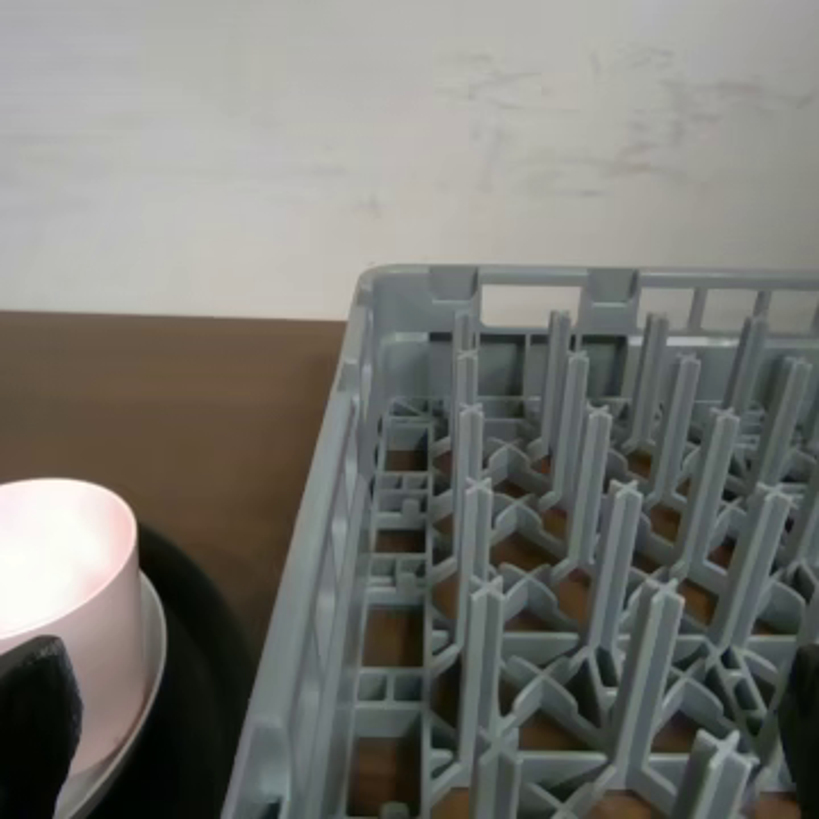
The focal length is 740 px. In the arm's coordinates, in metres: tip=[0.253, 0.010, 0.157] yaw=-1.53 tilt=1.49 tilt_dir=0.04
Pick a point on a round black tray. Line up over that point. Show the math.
Round black tray: at (171, 783)
Where the gripper would land: below the picture
Offset right in the picture ≈ -0.089 m
Offset up in the picture ≈ 0.095 m
Picture right, in the arm's axes = (cos(yaw), sin(yaw)) = (cos(-1.53), sin(-1.53)) = (0.041, -0.999)
Picture up, in the arm's axes = (-sin(yaw), cos(yaw)) = (0.999, 0.041)
Move = offset right × picture right + offset up × picture up = -0.089 × (0.041, -0.999) + 0.095 × (0.999, 0.041) = (0.091, 0.093) m
Target = tip + move = (0.253, 0.010) + (0.091, 0.093) = (0.344, 0.103) m
Distance to move = √(0.091² + 0.093²) = 0.130 m
Already lined up (within 0.02 m)? 0.130 ≥ 0.02, so no
